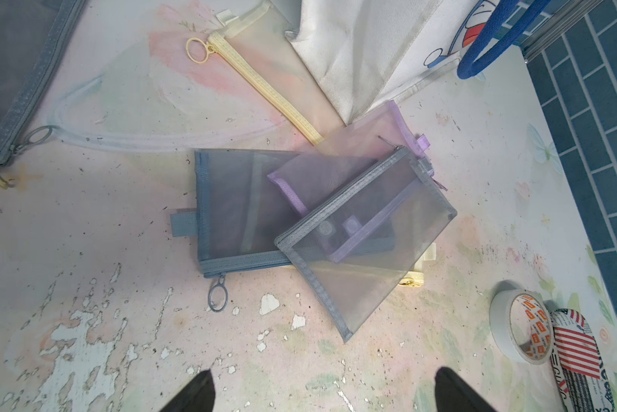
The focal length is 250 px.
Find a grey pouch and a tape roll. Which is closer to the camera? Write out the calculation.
Grey pouch: pixel (351, 269), depth ~ 28.7 cm
Tape roll: pixel (511, 302), depth ~ 34.9 cm
Compare the depths: 28.7 < 34.9
Closer to the camera: grey pouch
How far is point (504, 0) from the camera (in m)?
0.231
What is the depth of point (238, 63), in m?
0.309
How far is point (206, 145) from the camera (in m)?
0.277
